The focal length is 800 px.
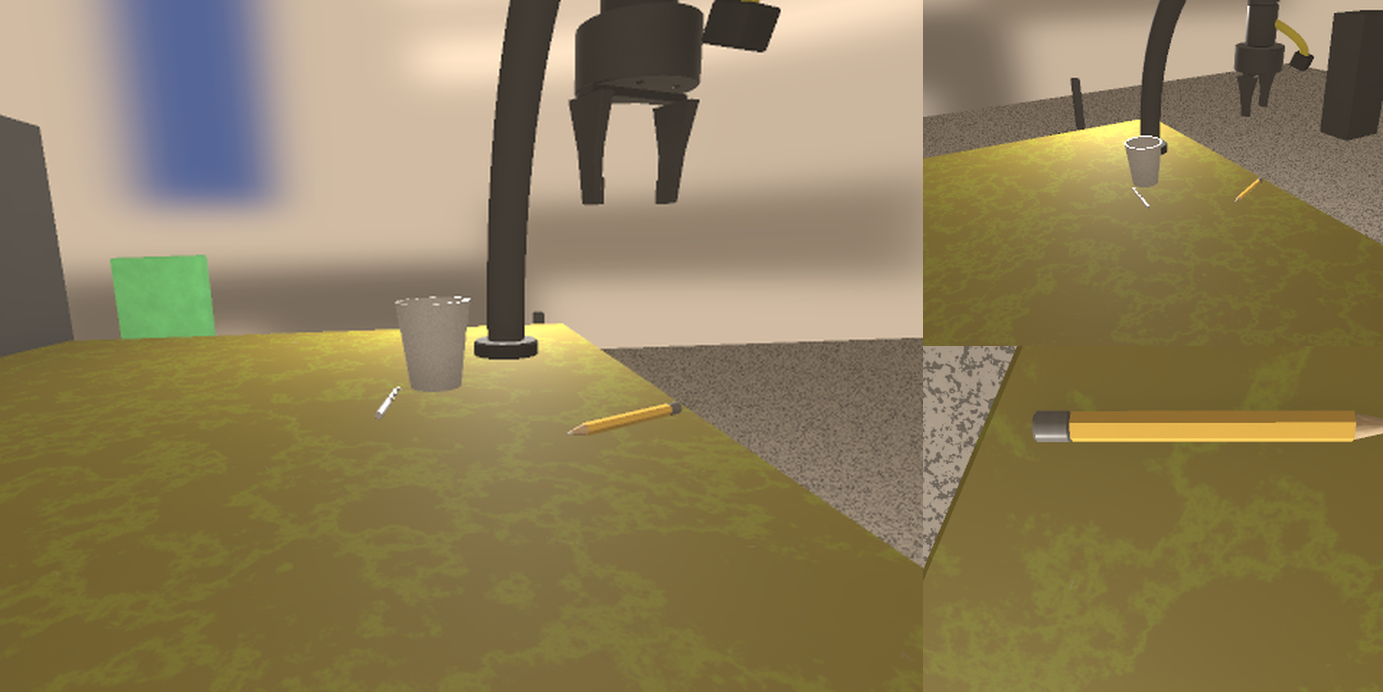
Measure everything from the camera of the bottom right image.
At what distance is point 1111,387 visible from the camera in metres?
0.265

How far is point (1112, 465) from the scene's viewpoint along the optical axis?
0.905 feet

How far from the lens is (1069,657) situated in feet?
1.014

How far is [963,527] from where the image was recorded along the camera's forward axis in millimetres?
290

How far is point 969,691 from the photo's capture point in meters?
0.319

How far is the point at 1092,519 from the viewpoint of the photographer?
11.21 inches
